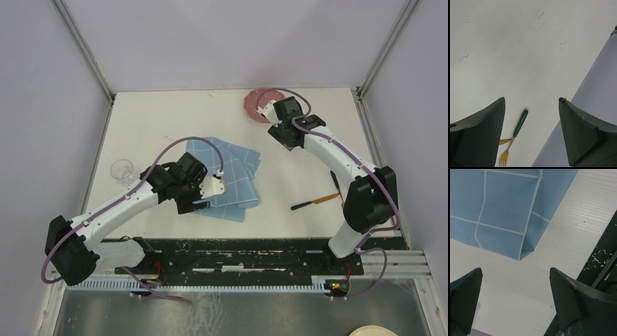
How far must the fingertips go to be at the black base rail at (609, 263), in cm?
=> 18 cm
